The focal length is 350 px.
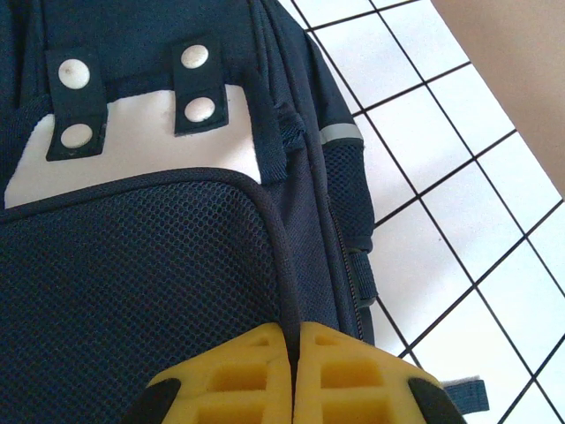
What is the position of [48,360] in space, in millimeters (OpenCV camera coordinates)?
(-71, 45, 105)

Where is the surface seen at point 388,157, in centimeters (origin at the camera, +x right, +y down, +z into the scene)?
(10.6, -5.5, 34.1)

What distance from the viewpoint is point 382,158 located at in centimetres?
33.8

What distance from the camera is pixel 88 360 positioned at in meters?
0.104

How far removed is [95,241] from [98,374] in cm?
4.0

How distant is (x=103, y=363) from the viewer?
0.341 ft

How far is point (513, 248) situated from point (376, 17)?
0.967 feet

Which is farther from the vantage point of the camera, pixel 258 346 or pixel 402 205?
pixel 402 205

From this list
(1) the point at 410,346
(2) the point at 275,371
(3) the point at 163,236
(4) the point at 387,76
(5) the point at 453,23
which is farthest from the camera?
(5) the point at 453,23

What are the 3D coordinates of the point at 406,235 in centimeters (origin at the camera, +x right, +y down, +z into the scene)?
(11.6, 2.0, 32.2)

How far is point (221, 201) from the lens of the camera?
0.338 feet

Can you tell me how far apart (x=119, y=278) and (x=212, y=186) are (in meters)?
0.039

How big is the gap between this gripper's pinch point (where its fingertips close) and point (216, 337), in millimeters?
22

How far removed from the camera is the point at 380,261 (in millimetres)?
305

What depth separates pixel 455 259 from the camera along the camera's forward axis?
33.4 cm

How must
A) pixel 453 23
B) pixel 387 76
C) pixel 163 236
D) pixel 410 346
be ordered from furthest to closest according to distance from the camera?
1. pixel 453 23
2. pixel 387 76
3. pixel 410 346
4. pixel 163 236

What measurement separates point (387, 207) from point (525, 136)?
26.6cm

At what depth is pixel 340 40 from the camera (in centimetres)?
36.4

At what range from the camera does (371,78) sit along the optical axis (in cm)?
36.3

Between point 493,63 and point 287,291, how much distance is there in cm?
50.0

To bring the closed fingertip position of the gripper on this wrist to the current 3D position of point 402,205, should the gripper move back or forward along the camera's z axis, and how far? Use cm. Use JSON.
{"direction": "forward", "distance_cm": 23.7}

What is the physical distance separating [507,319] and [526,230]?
0.349 feet

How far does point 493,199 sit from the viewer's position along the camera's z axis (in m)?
0.375

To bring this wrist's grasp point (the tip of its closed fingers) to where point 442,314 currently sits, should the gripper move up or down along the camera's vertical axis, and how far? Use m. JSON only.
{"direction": "down", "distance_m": 0.055}

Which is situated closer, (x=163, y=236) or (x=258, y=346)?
(x=258, y=346)

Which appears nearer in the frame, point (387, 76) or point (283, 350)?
point (283, 350)

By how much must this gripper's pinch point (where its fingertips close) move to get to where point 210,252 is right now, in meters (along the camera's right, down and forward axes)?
(-0.022, -0.023, 0.009)
